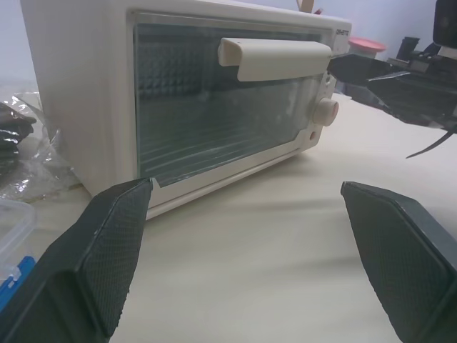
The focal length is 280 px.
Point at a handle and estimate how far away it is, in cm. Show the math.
Location: (264, 60)
Opposite edges: (273, 79), (275, 40)
Apparent size = √((275 − 273)² + (79 − 40)²) = 39 px
Physical size ≈ 2.9 cm
Distance = focal length × physical size / apparent size = 280 × 2.9 / 39 = 20.8 cm
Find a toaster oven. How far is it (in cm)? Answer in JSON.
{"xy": [121, 91], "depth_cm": 16.5}
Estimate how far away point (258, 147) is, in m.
0.311
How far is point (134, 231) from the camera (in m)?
0.083
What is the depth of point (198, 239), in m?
0.257
